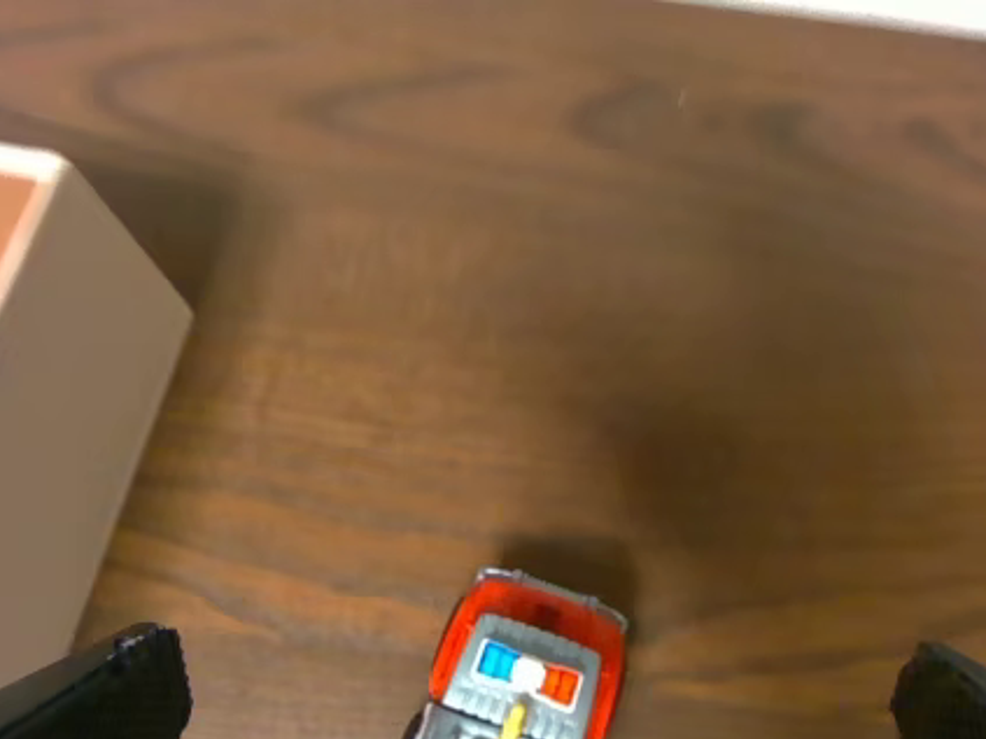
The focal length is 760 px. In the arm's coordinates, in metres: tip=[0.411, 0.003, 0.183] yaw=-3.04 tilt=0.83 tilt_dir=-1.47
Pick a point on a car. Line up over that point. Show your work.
Car: at (532, 639)
Where the gripper would land: (531, 717)
Gap right in the picture ~ 0.000 m
Gap up in the picture ~ 0.021 m
Picture right, in the arm's axes = (cos(yaw), sin(yaw)) = (cos(-3.04), sin(-3.04)) = (-0.995, -0.101)
Picture up, in the arm's axes = (-sin(yaw), cos(yaw)) = (0.101, -0.995)
Move = gap right * picture right + gap up * picture up = 0.000 * (-0.995, -0.101) + 0.021 * (0.101, -0.995) = (0.002, -0.021) m
Goal = tip + move = (0.411, 0.003) + (0.002, -0.021) = (0.413, -0.018) m
Distance to move = sqrt(0.002**2 + (-0.021)**2) = 0.021 m
Lined up before the move (within 0.02 m)? 0.021 >= 0.02, so no
